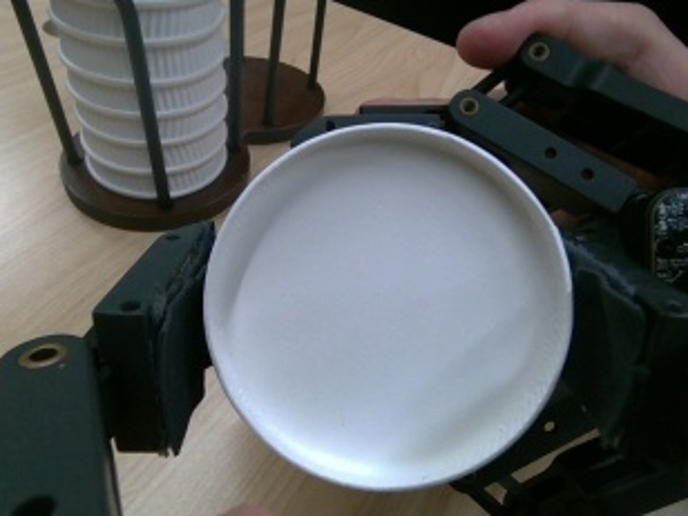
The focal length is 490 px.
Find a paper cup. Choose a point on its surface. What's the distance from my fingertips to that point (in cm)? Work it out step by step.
Where the fingertips would meet: at (368, 275), depth ≈ 11.2 cm
Paper cup: at (387, 282), depth ≈ 8.7 cm
Ahead = object depth - fingertip depth = 8.7 - 11.2 = -2.5 cm
Right of the fingertips ≈ 0.1 cm
Down from the fingertips ≈ 0.0 cm
Straight-line distance = √(ahead² + right² + down²) = √((-2.5)² + 0.1² + 0.0²) = 2.5 cm
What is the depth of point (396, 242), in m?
0.087
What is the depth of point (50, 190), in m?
0.269
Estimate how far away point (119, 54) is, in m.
0.203
